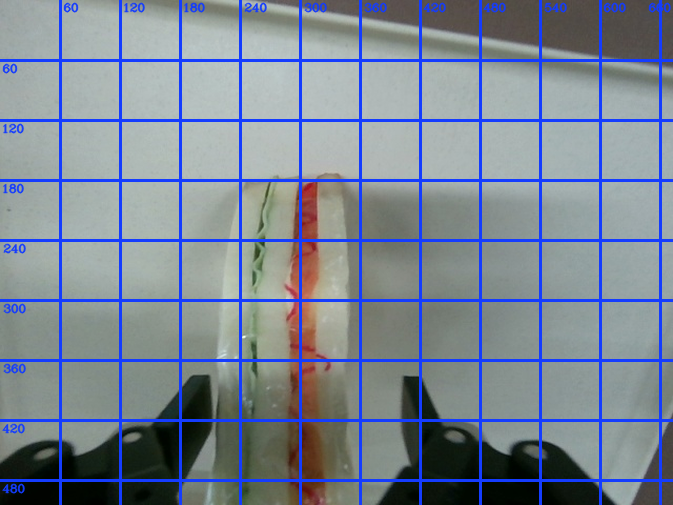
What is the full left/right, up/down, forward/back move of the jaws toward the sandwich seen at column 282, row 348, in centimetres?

left: 0.7 cm / up: 2.6 cm / back: 2.3 cm

